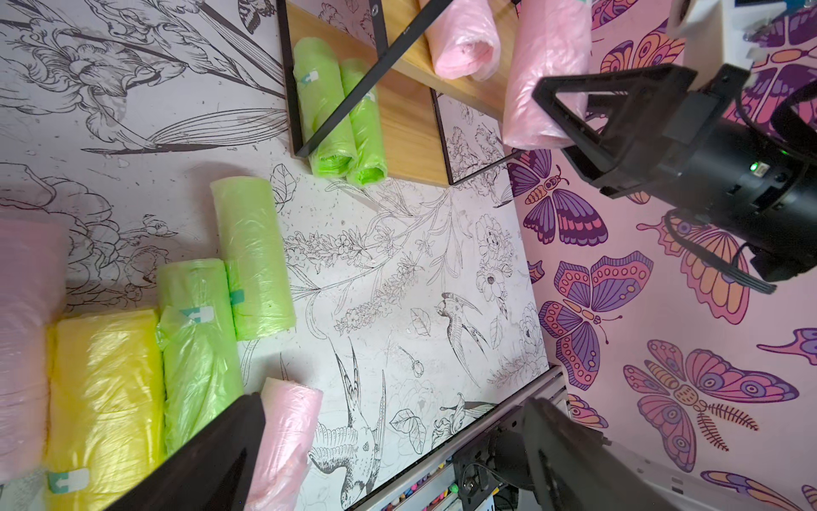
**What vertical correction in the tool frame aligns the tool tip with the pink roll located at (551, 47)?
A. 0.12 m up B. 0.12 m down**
A

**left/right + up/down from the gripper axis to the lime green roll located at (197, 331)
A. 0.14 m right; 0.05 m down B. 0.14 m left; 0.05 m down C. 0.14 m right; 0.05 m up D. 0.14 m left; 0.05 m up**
B

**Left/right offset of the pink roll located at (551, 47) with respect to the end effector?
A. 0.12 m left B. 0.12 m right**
B

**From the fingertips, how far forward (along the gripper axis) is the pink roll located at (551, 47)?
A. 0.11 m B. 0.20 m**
B

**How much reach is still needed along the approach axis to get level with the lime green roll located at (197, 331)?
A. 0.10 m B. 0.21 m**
A

